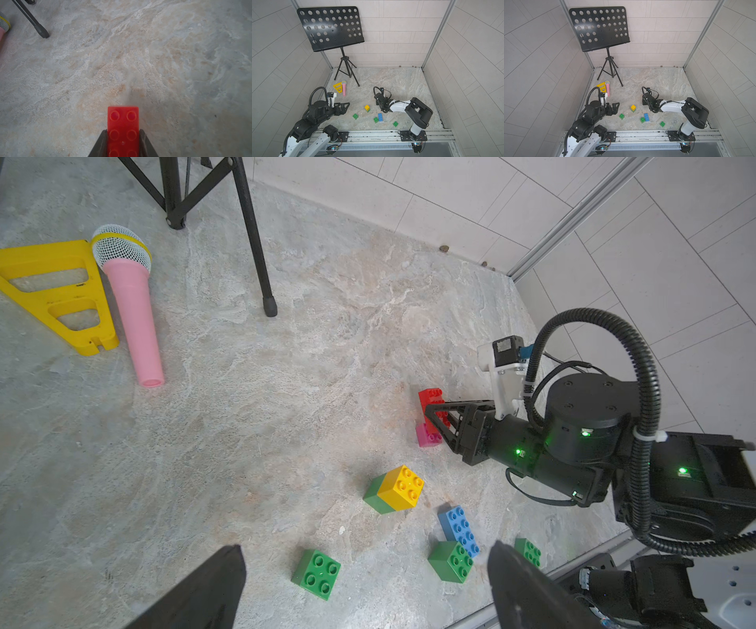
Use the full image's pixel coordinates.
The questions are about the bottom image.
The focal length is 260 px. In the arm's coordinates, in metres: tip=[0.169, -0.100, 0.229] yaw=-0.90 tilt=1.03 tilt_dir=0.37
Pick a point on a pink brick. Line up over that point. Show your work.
Pink brick: pixel (428, 436)
Spot straight below the gripper: (272, 554)
Offset right in the picture ≈ 0.195 m
Offset up in the picture ≈ 0.144 m
Picture right, in the arm's axes = (cos(yaw), sin(yaw)) = (cos(-0.90), sin(-0.90)) = (0.622, -0.783)
Picture up, in the arm's axes = (-sin(yaw), cos(yaw)) = (0.783, 0.622)
Move = offset right × picture right + offset up × picture up = 0.195 × (0.622, -0.783) + 0.144 × (0.783, 0.622) = (0.234, -0.063) m
New position = tip + move = (0.169, -0.100) + (0.234, -0.063) = (0.403, -0.163) m
Length of the move = √(0.234² + (-0.063)²) = 0.242 m
Lined up already (within 0.02 m)? 0.242 ≥ 0.02, so no
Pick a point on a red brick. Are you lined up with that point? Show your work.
Red brick: pixel (431, 398)
Spot straight below the gripper: (272, 554)
Offset right in the picture ≈ 0.203 m
Offset up in the picture ≈ 0.203 m
Picture right, in the arm's axes = (cos(yaw), sin(yaw)) = (cos(-0.90), sin(-0.90)) = (0.622, -0.783)
Picture up, in the arm's axes = (-sin(yaw), cos(yaw)) = (0.783, 0.622)
Move = offset right × picture right + offset up × picture up = 0.203 × (0.622, -0.783) + 0.203 × (0.783, 0.622) = (0.285, -0.033) m
New position = tip + move = (0.169, -0.100) + (0.285, -0.033) = (0.454, -0.133) m
Length of the move = √(0.285² + (-0.033)²) = 0.287 m
Lined up (within 0.02 m)? 0.287 ≥ 0.02, so no
